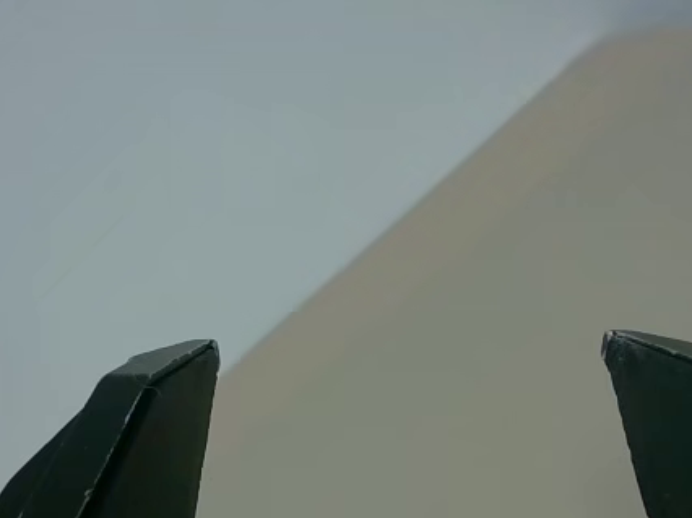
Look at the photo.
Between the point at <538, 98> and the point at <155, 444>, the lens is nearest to the point at <155, 444>.
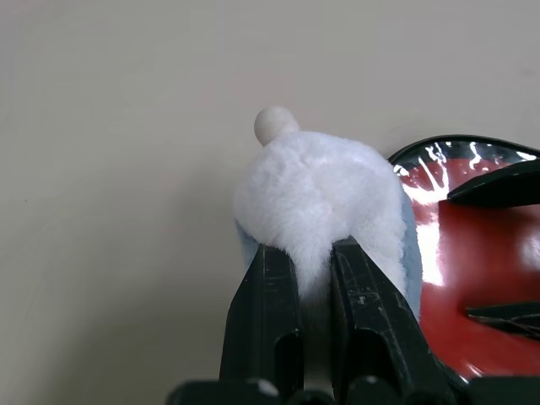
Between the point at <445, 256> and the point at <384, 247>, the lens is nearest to the point at <384, 247>.
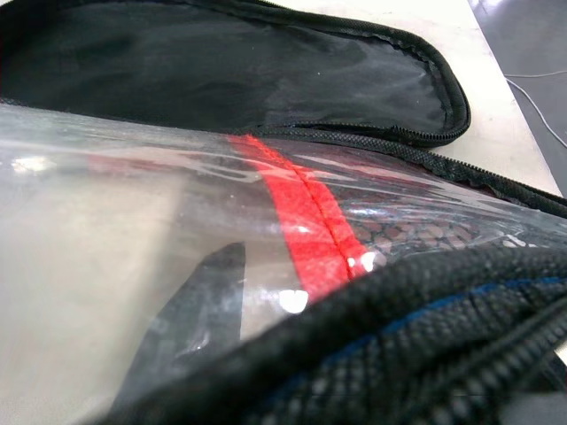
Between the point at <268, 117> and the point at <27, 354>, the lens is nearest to the point at <27, 354>.
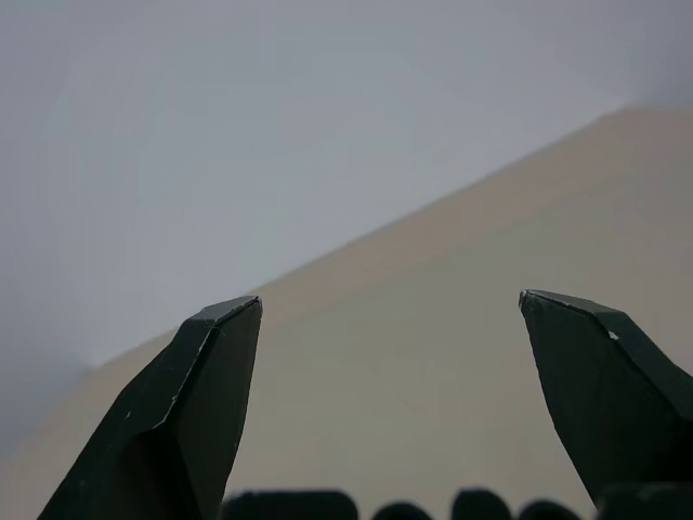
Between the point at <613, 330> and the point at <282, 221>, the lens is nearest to the point at <613, 330>.
